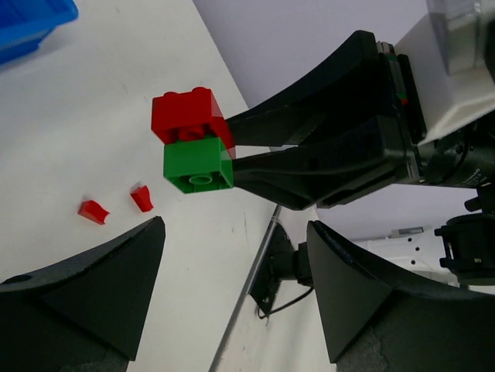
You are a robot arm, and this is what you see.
Is the gap between the fingertips and the green brick seen at (x=196, y=166) smaller than 7 cm?
Answer: yes
From fingertips to the red lego seen at (x=189, y=115), what's the distance? (in cm) Answer in a sentence.
Answer: Measured at the fingertips, my distance to the red lego seen at (x=189, y=115) is 5.7 cm.
